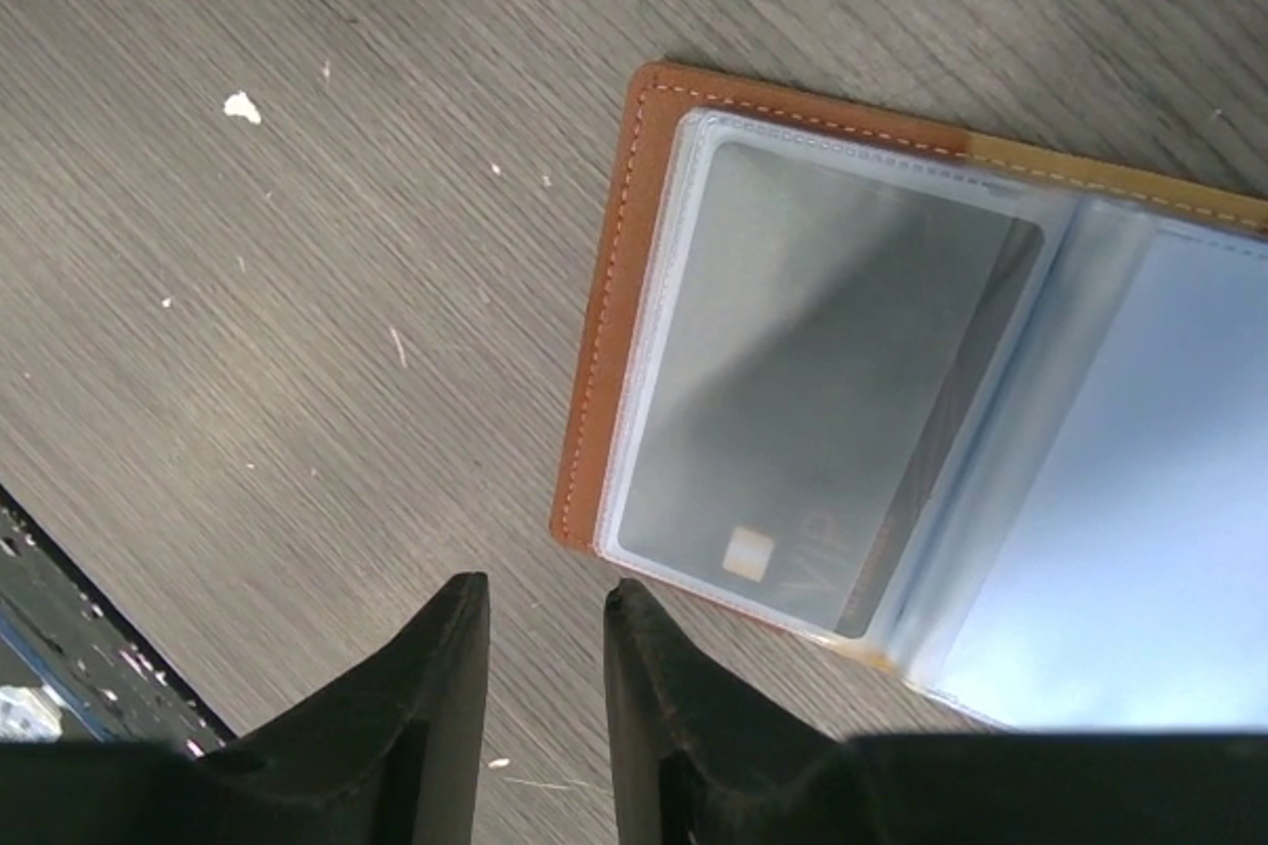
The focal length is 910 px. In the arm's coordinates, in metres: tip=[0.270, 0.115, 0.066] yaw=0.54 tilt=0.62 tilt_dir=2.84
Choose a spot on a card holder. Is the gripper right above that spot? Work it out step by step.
Card holder: at (974, 406)
Where the gripper would land: (642, 489)
Offset right in the image ≈ 0.059 m
Offset up in the image ≈ 0.027 m
Image right, in the arm's axes = (cos(yaw), sin(yaw)) = (cos(0.54), sin(0.54)) = (0.858, 0.514)
Image up, in the arm's axes = (-sin(yaw), cos(yaw)) = (-0.514, 0.858)
Move = offset right * image right + offset up * image up = 0.059 * (0.858, 0.514) + 0.027 * (-0.514, 0.858) = (0.037, 0.053) m
Target = tip + move = (0.270, 0.115) + (0.037, 0.053) = (0.307, 0.168) m
Distance to move = sqrt(0.037^2 + 0.053^2) = 0.065 m
Lined up (within 0.02 m)? 0.065 >= 0.02, so no
